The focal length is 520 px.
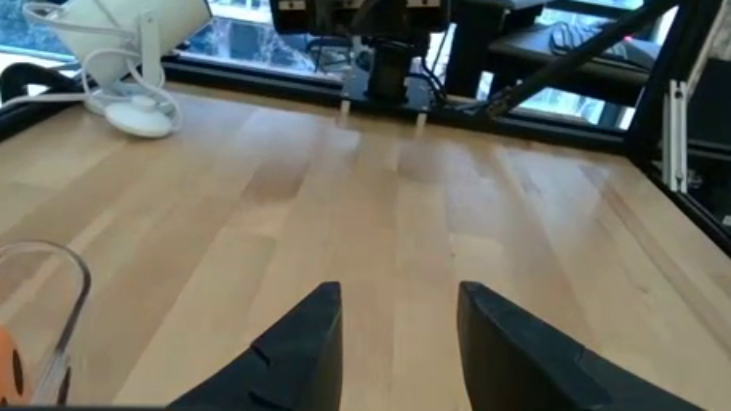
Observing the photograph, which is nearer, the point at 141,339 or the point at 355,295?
the point at 141,339

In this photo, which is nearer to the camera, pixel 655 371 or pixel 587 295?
pixel 655 371

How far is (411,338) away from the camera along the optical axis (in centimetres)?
32.3

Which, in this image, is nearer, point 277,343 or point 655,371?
point 277,343

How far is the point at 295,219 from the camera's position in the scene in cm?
41.9

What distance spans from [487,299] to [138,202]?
1.220ft

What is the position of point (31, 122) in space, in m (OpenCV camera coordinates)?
(-0.354, -0.088, 0.532)

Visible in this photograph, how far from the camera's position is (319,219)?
42.6 centimetres

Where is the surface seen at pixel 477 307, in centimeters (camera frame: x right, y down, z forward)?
(2.0, 1.8, 9.4)

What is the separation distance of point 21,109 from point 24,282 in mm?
302

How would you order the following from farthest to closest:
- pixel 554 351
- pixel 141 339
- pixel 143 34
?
pixel 143 34 → pixel 141 339 → pixel 554 351

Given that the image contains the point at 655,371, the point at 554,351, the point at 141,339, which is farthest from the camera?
the point at 655,371

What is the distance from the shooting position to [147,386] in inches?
10.31

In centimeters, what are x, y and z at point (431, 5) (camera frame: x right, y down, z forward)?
(6.2, -19.1, 49.9)

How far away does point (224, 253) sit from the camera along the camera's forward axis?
0.364m

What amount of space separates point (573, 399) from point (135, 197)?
40.7cm

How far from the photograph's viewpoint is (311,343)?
7.6 cm

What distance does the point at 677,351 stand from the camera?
1.165 feet

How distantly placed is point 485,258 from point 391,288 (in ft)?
0.323

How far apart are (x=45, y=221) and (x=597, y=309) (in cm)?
40.6

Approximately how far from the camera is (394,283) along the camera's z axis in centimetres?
36.8

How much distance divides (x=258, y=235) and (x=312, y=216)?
55 millimetres

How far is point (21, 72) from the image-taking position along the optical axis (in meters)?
0.606
